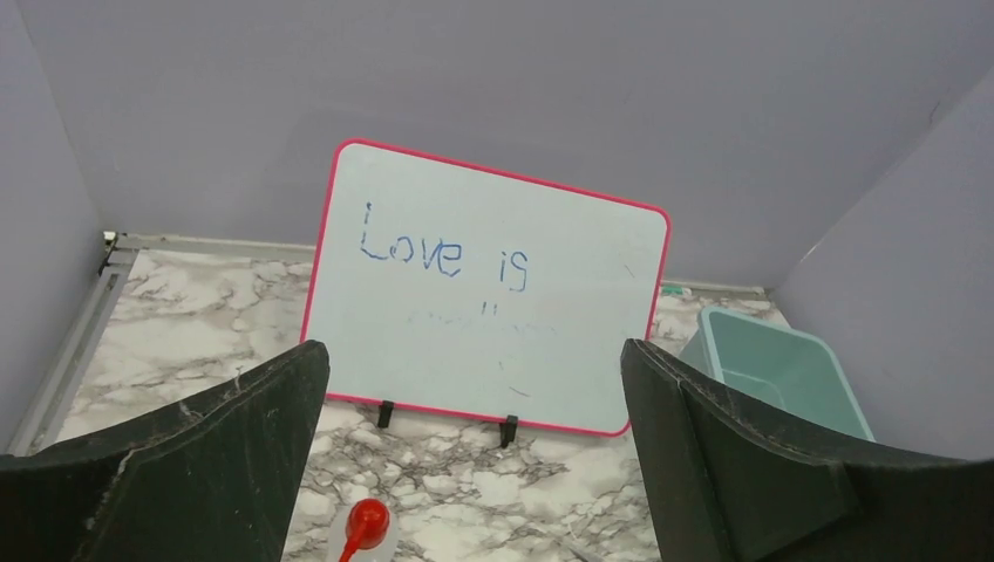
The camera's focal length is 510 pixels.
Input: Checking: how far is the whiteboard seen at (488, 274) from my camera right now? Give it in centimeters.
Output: 61.1 cm.
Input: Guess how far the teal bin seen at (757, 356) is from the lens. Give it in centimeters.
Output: 75.7 cm.
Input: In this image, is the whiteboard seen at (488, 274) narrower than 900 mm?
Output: Yes.
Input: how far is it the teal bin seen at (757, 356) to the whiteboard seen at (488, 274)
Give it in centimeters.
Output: 44.2 cm.
